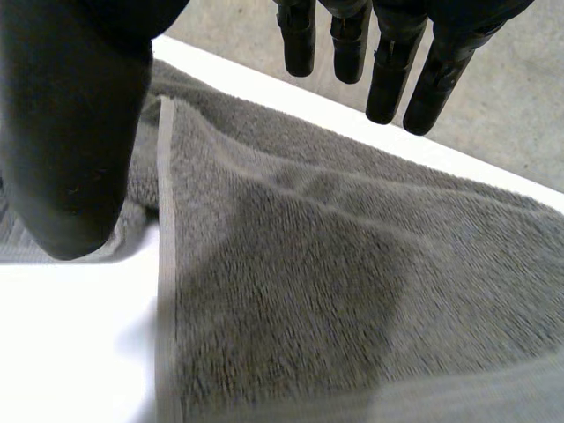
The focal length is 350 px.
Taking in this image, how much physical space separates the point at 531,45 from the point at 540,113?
0.103 metres

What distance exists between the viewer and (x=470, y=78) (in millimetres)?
569

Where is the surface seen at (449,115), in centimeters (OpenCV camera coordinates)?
(29.8, -16.2, 60.1)

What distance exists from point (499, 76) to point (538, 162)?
0.510 ft

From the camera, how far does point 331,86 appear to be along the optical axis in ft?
2.235

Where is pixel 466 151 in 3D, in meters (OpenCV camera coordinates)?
(0.330, -0.101, 0.606)

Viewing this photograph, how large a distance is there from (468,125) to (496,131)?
0.146 feet

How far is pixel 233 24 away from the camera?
731mm

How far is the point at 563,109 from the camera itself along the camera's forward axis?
20.71 inches

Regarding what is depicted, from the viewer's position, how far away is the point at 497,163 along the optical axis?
0.590m

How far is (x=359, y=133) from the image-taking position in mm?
582

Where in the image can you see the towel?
[352, 291]

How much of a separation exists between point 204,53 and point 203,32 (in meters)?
0.056

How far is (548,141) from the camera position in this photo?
1.796ft

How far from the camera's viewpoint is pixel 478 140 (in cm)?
59.4
